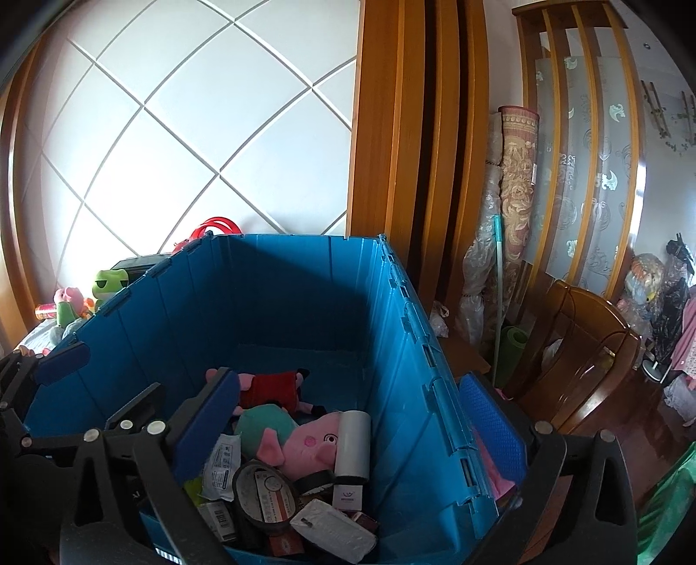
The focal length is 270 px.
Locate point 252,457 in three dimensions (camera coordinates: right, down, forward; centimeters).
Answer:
(-13.9, 23.8, 31.9)

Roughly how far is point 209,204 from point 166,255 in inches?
9.09

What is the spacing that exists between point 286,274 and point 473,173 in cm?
73.4

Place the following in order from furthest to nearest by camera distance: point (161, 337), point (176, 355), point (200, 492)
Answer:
1. point (176, 355)
2. point (161, 337)
3. point (200, 492)

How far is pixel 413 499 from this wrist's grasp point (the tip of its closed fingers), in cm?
14.4

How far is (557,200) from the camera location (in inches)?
35.07

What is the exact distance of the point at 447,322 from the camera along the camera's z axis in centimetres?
108.1

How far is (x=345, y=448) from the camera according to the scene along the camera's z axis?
1.013 ft

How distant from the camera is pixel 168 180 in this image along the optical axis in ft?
2.25

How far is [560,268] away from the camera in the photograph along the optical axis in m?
0.97

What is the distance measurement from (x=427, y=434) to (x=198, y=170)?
3.017 feet

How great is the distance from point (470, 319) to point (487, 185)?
56.9cm

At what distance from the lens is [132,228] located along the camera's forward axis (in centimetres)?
70.8

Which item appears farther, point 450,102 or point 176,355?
point 450,102

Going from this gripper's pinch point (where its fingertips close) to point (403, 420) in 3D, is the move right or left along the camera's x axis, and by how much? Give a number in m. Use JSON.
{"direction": "right", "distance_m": 0.052}

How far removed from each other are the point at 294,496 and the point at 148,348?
11.46 inches

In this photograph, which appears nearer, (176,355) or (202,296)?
(176,355)

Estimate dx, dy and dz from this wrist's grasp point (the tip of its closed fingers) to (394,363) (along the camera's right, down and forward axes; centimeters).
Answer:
(5.1, 4.1, 15.9)

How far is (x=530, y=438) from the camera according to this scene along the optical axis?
6.3cm

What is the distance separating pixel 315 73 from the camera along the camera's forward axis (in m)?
0.66

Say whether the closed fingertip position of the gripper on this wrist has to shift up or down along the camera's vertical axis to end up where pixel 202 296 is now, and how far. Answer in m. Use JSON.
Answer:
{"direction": "up", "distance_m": 0.032}

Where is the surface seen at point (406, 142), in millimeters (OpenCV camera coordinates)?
(178, -461, 708)

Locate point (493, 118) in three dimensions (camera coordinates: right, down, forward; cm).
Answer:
(57.8, -69.9, 77.6)

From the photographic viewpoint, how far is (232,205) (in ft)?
2.62

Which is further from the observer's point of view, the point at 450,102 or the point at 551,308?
the point at 551,308

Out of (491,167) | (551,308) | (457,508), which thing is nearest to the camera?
(457,508)

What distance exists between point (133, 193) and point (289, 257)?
67.6 centimetres
